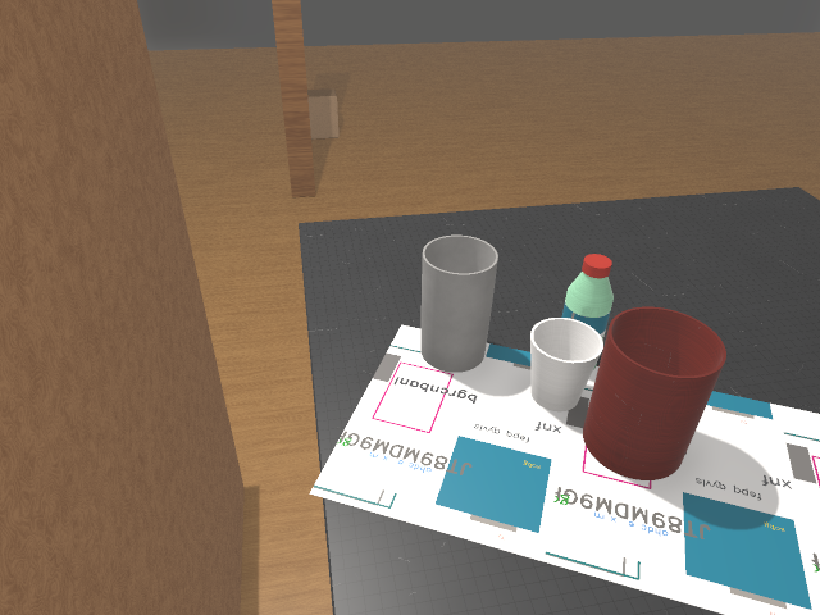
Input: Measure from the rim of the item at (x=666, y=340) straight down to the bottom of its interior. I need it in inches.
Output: around 5.3 in
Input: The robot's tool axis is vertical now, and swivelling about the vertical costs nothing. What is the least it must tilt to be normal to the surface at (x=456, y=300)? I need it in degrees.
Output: around 89 degrees
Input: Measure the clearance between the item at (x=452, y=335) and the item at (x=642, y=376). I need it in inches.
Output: around 5.5 in
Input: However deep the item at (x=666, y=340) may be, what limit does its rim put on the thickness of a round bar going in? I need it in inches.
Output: around 3.9 in
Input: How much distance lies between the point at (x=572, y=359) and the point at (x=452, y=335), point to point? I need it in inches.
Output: around 5.5 in
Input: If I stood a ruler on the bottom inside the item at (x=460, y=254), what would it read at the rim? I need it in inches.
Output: around 5.3 in
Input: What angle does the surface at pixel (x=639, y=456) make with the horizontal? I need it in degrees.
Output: around 90 degrees
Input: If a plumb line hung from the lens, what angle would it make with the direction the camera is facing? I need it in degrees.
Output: around 54 degrees
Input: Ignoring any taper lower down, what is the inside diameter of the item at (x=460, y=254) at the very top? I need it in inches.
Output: around 3.1 in
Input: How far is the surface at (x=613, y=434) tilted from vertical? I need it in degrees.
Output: around 0 degrees
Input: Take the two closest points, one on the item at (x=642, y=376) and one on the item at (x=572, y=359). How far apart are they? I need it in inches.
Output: around 0.3 in
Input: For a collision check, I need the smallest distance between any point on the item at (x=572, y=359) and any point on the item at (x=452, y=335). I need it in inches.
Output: around 2.2 in
